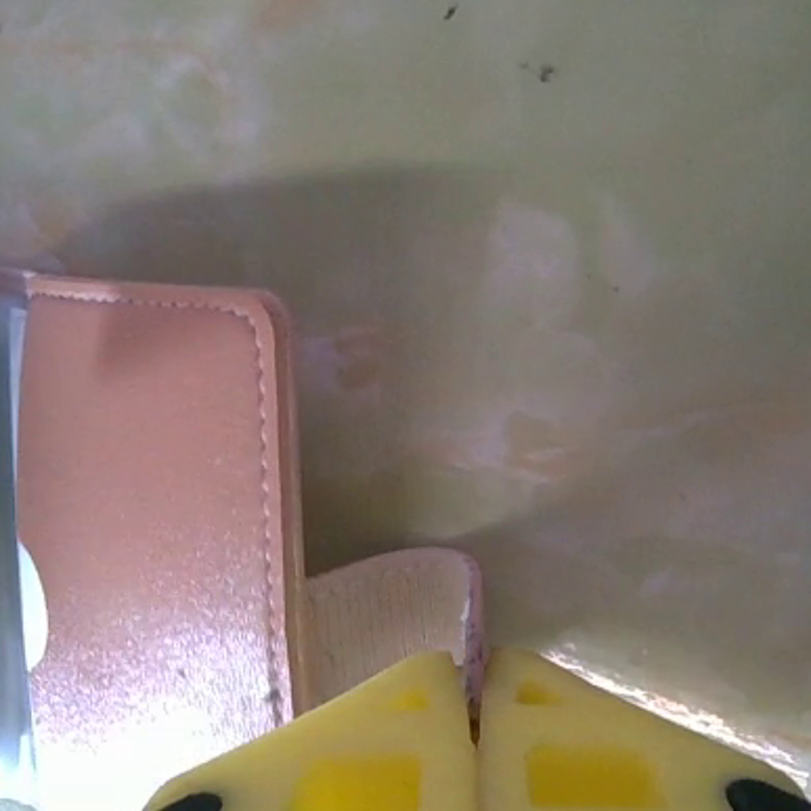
The side-to-side move that centers the gripper on the wallet at (42,468) is 6 centimetres to the left.
Looking down the gripper's axis, the fingertips are behind the wallet at (42,468) by 4 centimetres.
